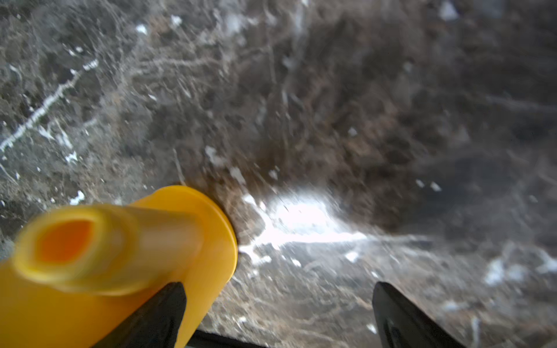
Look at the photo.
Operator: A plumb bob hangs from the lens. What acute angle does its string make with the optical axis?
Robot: 22 deg.
